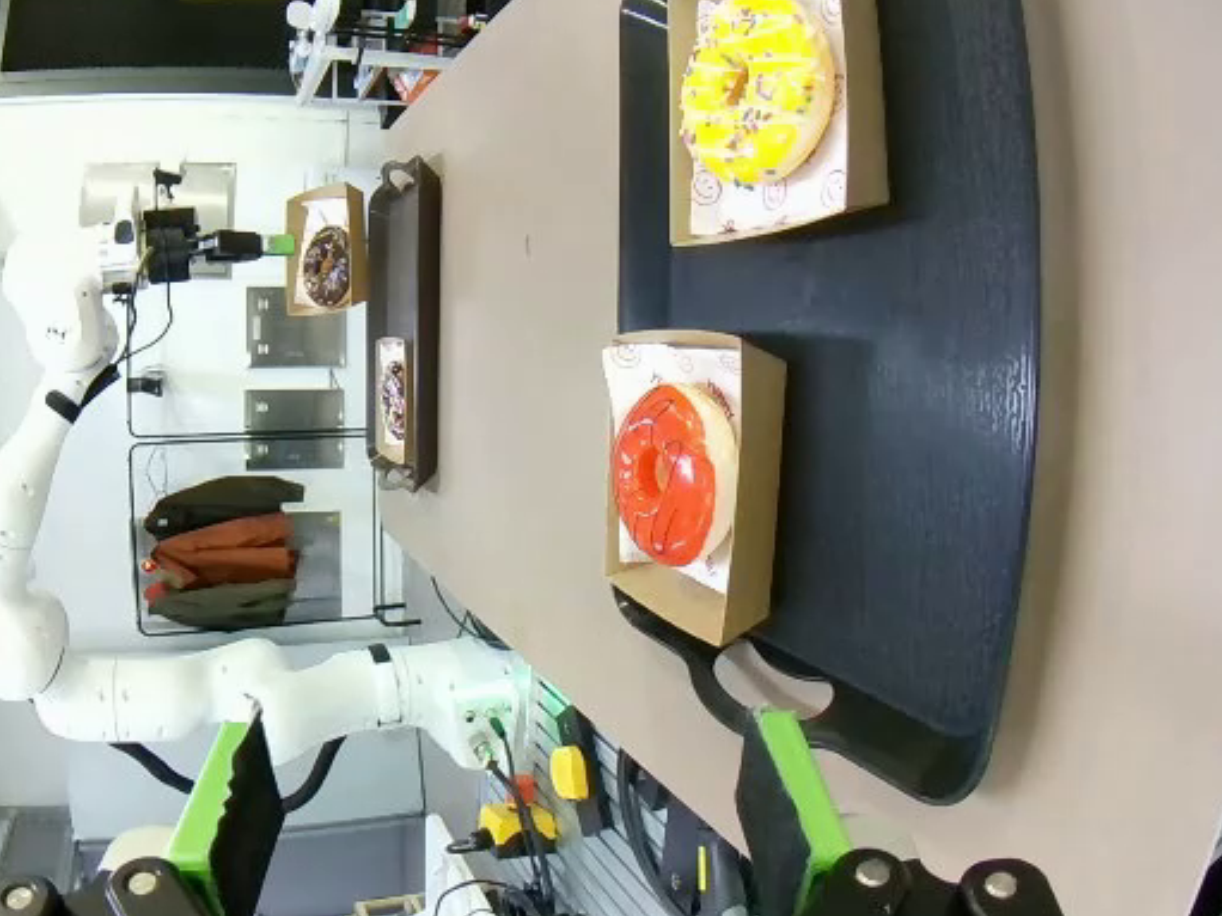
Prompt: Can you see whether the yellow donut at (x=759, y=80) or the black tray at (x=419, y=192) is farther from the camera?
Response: The black tray.

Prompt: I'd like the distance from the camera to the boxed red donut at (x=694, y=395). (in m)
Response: Approx. 0.416 m.

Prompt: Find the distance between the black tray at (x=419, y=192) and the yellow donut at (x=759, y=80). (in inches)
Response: Approx. 24.7 in.

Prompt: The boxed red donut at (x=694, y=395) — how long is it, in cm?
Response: Approx. 15.3 cm.

